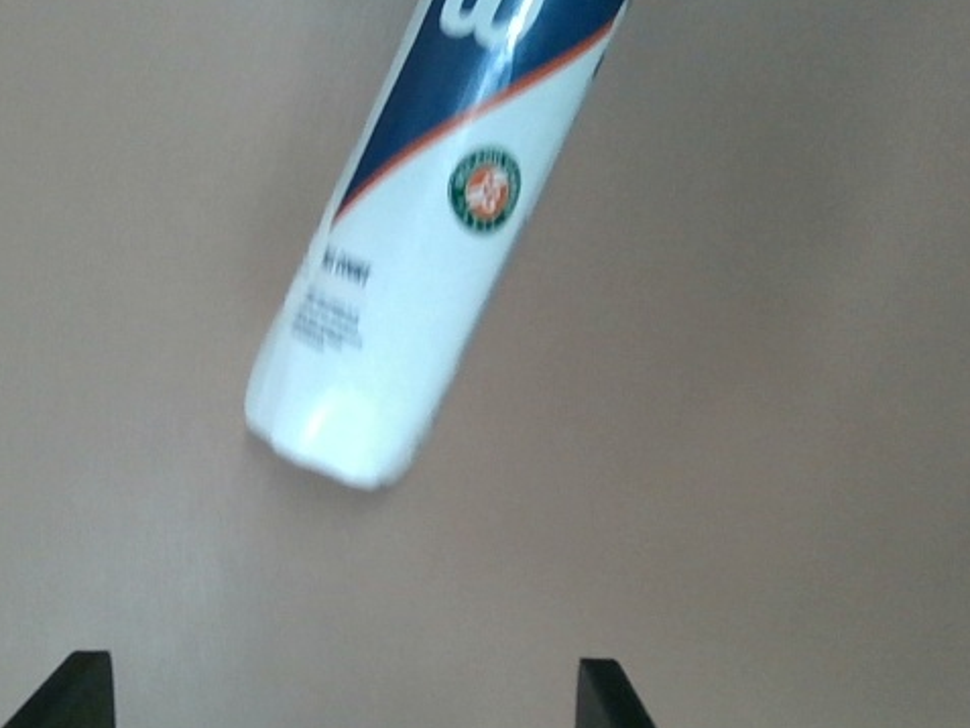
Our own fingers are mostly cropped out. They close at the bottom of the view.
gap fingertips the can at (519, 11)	0.228 meters
